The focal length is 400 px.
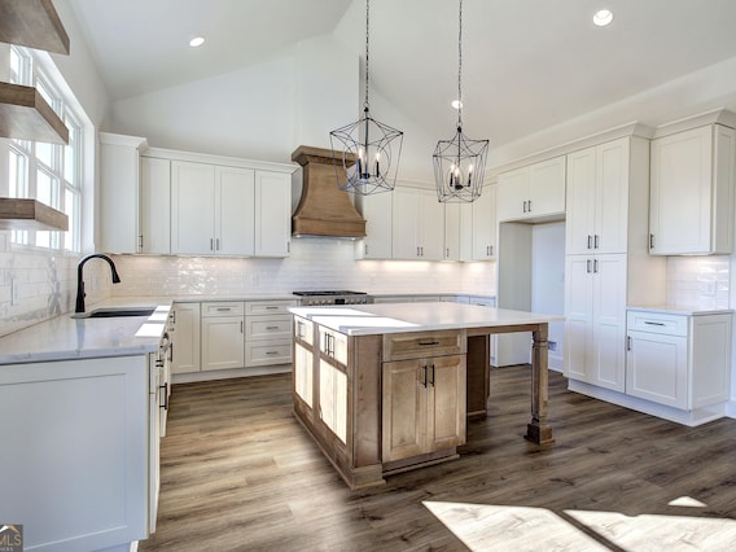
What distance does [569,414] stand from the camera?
360 cm

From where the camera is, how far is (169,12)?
9.68 feet

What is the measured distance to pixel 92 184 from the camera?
3.47 metres

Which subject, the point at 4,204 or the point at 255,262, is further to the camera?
the point at 255,262

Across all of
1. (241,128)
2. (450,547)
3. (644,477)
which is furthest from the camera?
(241,128)

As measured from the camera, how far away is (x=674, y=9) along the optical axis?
327 centimetres

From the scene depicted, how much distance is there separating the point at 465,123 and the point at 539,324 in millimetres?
3547

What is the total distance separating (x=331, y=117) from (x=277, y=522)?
4.64 meters

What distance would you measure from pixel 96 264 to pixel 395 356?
9.82 feet

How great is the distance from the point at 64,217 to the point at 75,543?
1.27m

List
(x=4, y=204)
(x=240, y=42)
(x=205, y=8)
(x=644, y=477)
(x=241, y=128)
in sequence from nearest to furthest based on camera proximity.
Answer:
1. (x=4, y=204)
2. (x=644, y=477)
3. (x=205, y=8)
4. (x=240, y=42)
5. (x=241, y=128)

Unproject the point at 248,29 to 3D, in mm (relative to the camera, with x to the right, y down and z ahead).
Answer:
(-1189, -2441, 3915)

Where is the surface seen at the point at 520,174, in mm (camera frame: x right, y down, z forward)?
(1803, -1210, 4817)

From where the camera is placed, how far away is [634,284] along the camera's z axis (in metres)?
3.80

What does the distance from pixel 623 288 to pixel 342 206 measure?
10.4 feet

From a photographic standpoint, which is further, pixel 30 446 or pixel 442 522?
pixel 442 522

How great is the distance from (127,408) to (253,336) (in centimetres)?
308

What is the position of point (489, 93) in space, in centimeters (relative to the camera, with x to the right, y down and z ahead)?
(144, -218, 484)

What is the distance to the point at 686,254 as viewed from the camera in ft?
12.1

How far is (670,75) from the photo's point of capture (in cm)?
384

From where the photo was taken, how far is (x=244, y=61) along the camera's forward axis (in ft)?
15.5

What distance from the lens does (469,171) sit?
2.88 meters

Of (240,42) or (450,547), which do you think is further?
(240,42)
